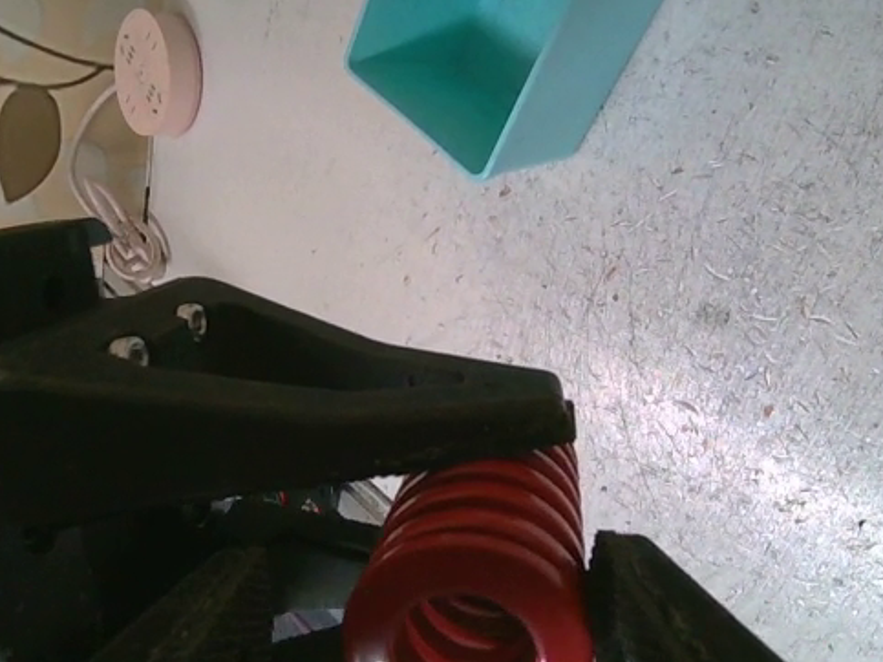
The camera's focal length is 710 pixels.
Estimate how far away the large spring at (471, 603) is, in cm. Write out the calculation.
True size ≈ 3.0 cm
Edges: (346, 614), (579, 595)
Size in pixels = √((579 - 346)² + (614 - 595)²) = 234 px
Distance from the camera = focal length · true size / size in pixels = 710 · 3.0 / 234 = 9.1 cm
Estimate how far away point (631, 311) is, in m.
0.342
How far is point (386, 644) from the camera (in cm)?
9.2
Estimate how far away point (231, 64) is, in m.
0.538
